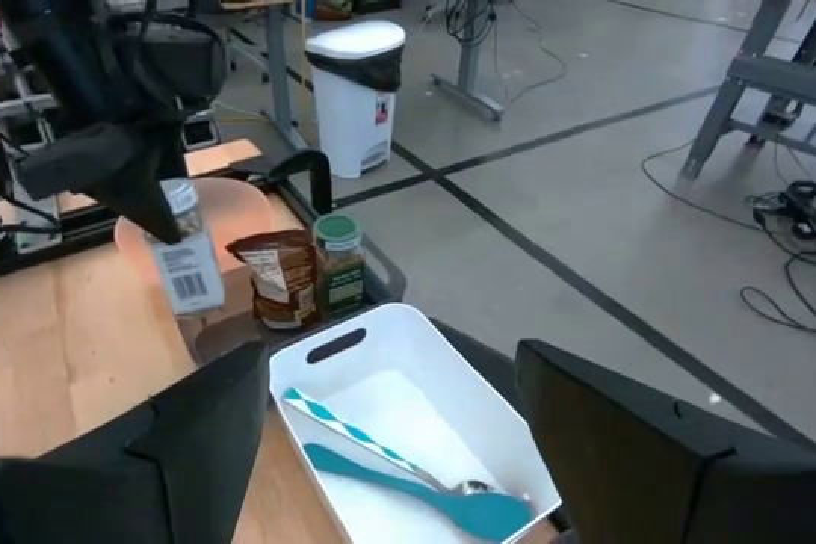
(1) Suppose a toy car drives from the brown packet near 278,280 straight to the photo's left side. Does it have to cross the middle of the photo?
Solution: No
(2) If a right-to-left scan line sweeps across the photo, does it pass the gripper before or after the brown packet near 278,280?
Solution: Before
